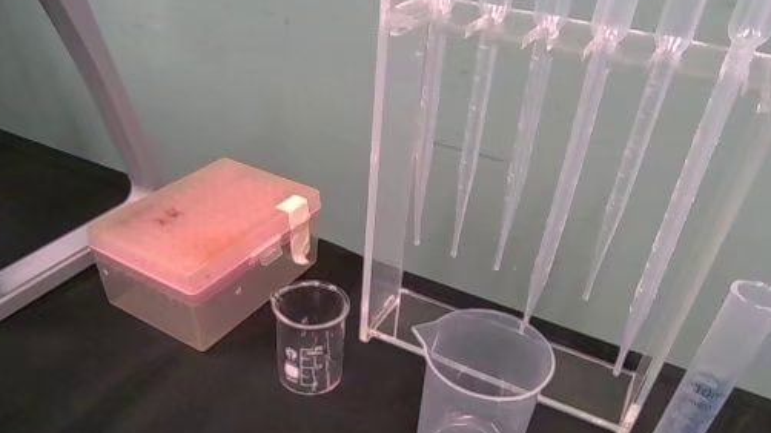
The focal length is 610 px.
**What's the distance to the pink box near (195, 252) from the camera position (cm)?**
32.7 centimetres

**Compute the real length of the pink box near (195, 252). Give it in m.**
0.139 metres

